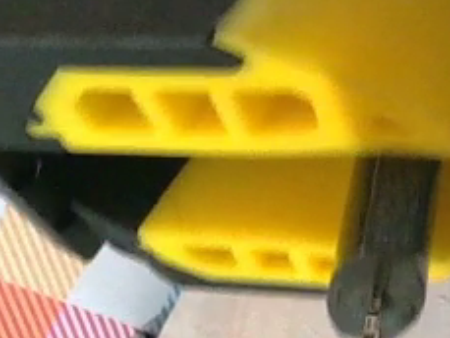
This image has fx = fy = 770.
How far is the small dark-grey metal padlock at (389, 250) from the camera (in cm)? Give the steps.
Physical size ≈ 1.1 cm
Endpoints: (345, 245), (426, 255)
Size in pixels = √((426 − 345)² + (255 − 245)²) = 82 px
Depth = focal length × physical size / size in pixels = 770 × 1.1 / 82 = 10.3 cm
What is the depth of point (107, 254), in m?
0.72
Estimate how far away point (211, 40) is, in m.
0.09
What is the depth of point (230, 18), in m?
0.09
